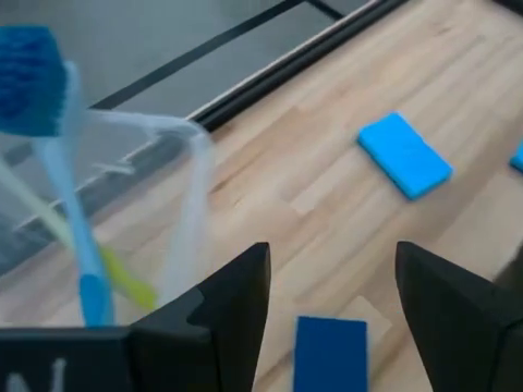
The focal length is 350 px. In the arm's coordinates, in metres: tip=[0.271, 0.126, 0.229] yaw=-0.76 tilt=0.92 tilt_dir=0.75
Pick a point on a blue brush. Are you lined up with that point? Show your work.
Blue brush: pixel (28, 82)
Where the gripper would land if it went straight down: (297, 362)
Offset right in the picture ~ -0.167 m
Offset up in the picture ~ 0.125 m
Picture right, in the arm's axes = (cos(yaw), sin(yaw)) = (cos(-0.76), sin(-0.76)) = (0.725, -0.689)
Picture up, in the arm's axes = (-sin(yaw), cos(yaw)) = (0.689, 0.725)
Move = offset right * picture right + offset up * picture up = -0.167 * (0.725, -0.689) + 0.125 * (0.689, 0.725) = (-0.035, 0.206) m
Goal = tip + move = (0.271, 0.126) + (-0.035, 0.206) = (0.236, 0.332) m
Length of the move = sqrt((-0.035)**2 + 0.206**2) = 0.209 m
Lined up (within 0.02 m)? 0.209 >= 0.02, so no
